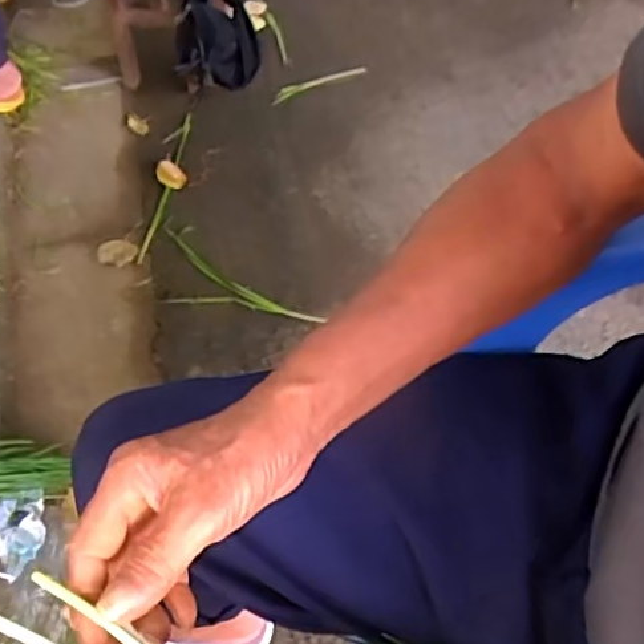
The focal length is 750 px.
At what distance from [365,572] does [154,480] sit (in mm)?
197

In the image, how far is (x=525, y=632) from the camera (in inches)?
17.16

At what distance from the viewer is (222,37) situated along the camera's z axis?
4.106 ft

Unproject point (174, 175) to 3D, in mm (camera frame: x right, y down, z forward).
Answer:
(-261, -255, 1308)

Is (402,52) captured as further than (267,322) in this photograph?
Yes

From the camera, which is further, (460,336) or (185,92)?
(185,92)

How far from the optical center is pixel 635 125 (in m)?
0.353

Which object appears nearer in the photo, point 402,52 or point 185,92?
point 185,92

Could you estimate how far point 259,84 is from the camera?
1436 millimetres

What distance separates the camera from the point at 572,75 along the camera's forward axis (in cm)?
145.5

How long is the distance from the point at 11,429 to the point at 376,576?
0.790 metres

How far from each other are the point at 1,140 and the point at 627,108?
1246 mm

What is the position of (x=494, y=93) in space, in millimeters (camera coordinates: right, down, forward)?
(315, -420, 1433)

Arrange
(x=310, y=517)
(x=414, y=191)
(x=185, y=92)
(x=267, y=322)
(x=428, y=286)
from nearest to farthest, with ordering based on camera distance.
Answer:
(x=428, y=286), (x=310, y=517), (x=267, y=322), (x=414, y=191), (x=185, y=92)

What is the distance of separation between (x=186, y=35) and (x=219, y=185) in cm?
25.0

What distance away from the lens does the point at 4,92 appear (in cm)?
128.7

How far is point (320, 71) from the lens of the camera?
1.580 meters

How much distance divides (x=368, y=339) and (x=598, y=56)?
1.313 meters

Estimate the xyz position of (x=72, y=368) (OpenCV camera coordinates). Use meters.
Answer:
(-0.384, 0.072, 1.119)

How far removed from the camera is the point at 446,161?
1334 millimetres

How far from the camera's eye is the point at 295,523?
48.1cm

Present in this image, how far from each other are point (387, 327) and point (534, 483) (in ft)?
0.489

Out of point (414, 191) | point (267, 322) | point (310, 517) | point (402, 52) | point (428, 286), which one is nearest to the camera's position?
point (428, 286)
